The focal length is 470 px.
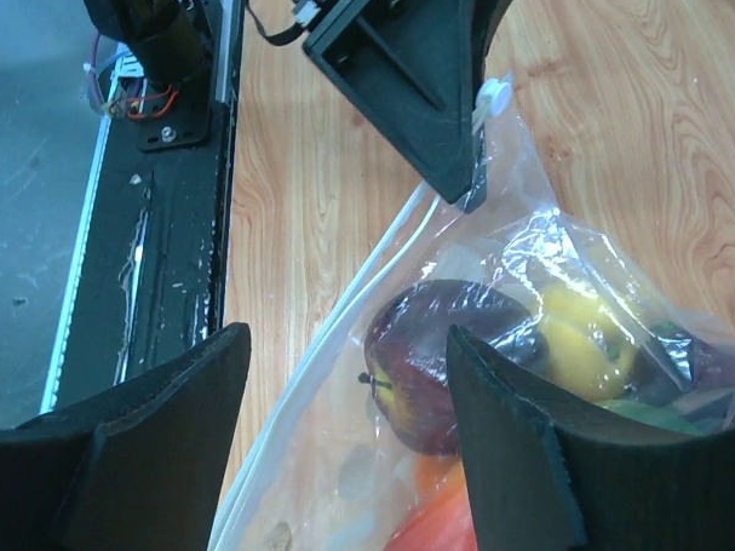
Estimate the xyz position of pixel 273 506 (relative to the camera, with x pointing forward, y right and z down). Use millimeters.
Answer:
(304, -61, 150)

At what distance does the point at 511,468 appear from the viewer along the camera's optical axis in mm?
83

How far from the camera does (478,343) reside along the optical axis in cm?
12.6

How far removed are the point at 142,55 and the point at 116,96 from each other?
80mm

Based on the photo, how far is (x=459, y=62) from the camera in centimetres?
18.2

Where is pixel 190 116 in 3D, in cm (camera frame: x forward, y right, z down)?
(44.4, -16.8, -15.0)

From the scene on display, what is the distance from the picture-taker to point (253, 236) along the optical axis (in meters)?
0.389

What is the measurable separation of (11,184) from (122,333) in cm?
22.1

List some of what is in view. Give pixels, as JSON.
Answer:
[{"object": "red apple", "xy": [437, 362]}]

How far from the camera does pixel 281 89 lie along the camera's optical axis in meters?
0.452

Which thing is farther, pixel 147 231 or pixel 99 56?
pixel 99 56

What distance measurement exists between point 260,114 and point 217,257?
0.148 metres

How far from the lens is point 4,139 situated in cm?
48.0

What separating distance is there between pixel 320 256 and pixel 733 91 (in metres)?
0.356

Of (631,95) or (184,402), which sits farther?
(631,95)

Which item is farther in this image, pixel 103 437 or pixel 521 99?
pixel 521 99

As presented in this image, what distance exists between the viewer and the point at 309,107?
1.433 ft

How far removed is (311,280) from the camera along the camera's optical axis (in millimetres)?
364
